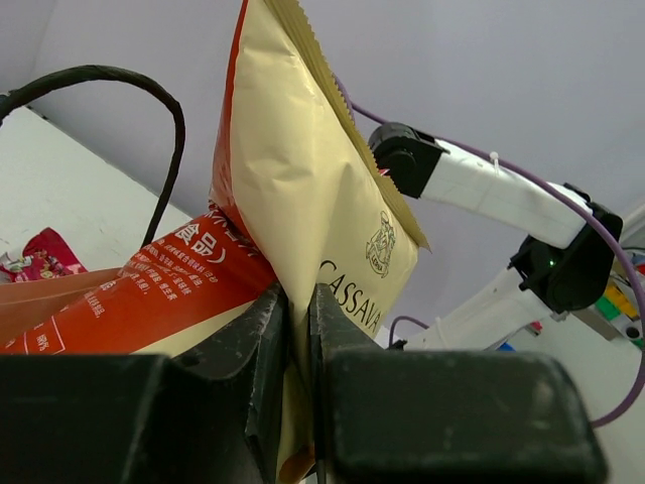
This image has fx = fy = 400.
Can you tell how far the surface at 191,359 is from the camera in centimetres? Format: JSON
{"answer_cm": 7.6}

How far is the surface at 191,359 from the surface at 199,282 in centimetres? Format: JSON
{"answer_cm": 6.5}

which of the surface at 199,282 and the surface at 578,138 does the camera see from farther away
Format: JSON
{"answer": "surface at 578,138"}

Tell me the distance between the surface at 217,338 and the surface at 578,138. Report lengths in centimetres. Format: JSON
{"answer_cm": 76.8}

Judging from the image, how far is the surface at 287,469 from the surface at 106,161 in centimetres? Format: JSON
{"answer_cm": 73.7}

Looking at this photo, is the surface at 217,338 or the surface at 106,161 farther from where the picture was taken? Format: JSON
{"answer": "surface at 106,161"}

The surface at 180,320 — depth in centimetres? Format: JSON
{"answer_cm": 13.0}

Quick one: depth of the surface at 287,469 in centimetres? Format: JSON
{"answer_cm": 11.5}

